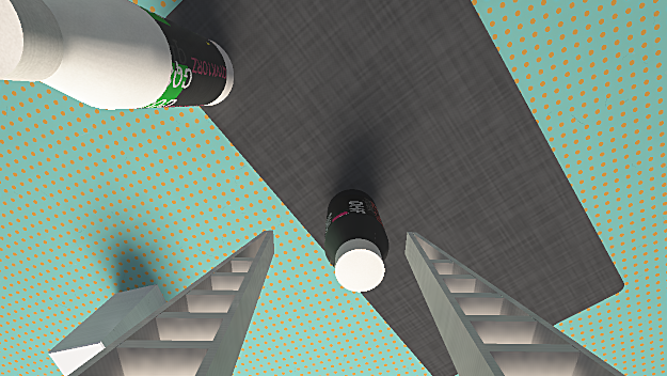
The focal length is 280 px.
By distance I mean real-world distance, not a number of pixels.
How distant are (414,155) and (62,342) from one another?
0.33 metres

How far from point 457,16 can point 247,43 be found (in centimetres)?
16.1

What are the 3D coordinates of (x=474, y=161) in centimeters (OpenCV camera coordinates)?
(12.2, -2.3, 24.4)

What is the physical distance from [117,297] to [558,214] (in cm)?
43.0

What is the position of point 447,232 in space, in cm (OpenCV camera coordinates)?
(10.7, 4.1, 26.4)

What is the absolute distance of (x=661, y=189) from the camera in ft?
0.82

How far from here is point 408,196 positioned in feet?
0.83

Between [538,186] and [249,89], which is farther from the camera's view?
[538,186]

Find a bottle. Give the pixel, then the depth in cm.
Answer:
[355,240], 17.6 cm

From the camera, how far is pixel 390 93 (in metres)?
0.23

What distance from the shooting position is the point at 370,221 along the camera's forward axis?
7.50 inches

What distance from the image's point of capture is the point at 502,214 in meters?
0.26

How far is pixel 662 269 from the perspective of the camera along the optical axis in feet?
0.90

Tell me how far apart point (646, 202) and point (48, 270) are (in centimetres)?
57.6

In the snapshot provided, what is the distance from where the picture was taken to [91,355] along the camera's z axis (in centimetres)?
22.0

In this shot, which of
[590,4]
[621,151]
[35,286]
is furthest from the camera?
[35,286]

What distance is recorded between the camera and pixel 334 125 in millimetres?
236

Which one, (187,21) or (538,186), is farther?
(538,186)
